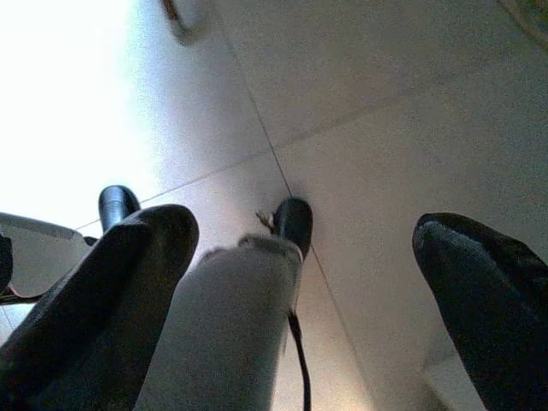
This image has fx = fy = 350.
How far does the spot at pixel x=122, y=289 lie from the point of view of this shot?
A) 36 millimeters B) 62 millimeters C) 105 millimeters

B

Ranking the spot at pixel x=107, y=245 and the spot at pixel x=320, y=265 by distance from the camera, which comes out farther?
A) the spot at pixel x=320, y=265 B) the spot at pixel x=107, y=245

A

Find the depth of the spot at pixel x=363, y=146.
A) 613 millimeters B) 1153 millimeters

A

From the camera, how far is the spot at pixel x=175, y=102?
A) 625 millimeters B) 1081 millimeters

A

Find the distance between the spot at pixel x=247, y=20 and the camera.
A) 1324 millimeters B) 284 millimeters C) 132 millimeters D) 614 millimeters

D

